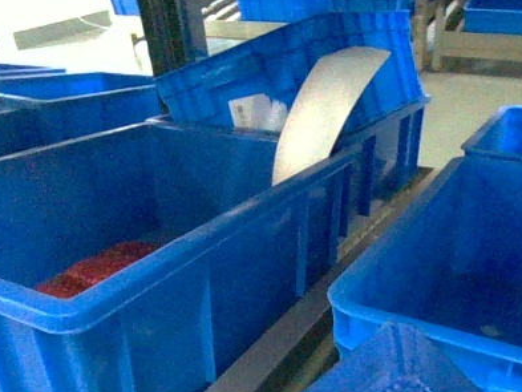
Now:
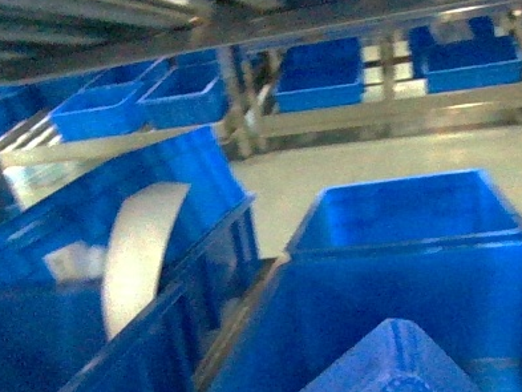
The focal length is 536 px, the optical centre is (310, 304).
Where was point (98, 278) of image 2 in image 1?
[275, 131]
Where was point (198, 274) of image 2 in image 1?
[364, 154]
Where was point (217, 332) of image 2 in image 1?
[364, 219]
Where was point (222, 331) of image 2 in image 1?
[368, 221]
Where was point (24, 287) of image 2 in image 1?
[204, 127]
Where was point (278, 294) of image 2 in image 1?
[450, 181]
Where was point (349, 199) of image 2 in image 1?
out of view
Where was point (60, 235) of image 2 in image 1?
[247, 84]
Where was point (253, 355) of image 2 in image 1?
[420, 224]
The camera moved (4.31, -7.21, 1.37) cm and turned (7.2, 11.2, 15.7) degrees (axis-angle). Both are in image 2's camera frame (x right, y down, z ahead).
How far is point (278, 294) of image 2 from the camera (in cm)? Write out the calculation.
In image 1: (450, 181)
Lens distortion: small
Without the rotation = (450, 181) rotated by (-7.2, -11.2, -15.7) degrees = (314, 234)
Shift in y = 234 − 294 = -60 px
Pixels from centre = 234 − 304 = -70 px
Depth = (focal length × move down − pixels from centre × move ahead) ÷ shift = (536 × (-7.21) − (-70) × 1.37) ÷ (-60) = (-3864.56 − (-95.9)) ÷ (-60) = -3768.66 ÷ (-60) = 62.8 cm
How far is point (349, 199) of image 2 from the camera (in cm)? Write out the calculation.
In image 1: out of view, so can't triangulate
Depth by eye ≈ 105.5 cm
